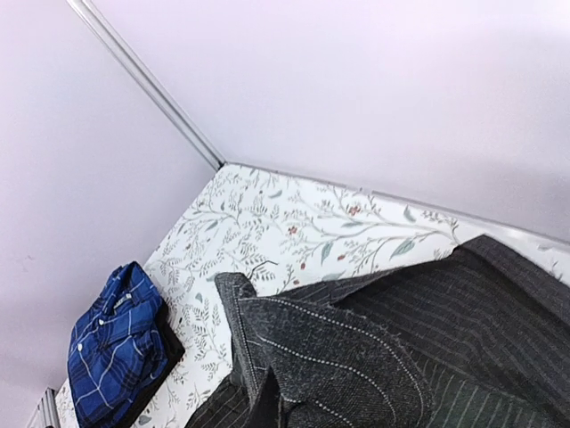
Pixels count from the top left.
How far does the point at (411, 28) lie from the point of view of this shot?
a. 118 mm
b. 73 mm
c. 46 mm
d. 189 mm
d.

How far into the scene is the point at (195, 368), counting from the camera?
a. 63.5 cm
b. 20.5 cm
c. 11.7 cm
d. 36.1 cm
d.

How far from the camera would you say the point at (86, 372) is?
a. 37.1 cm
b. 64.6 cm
a.

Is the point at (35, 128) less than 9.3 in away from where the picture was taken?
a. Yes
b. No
b.

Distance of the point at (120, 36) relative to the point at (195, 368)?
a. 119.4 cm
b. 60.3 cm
b.

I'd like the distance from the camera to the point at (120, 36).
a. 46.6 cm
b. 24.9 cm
a.

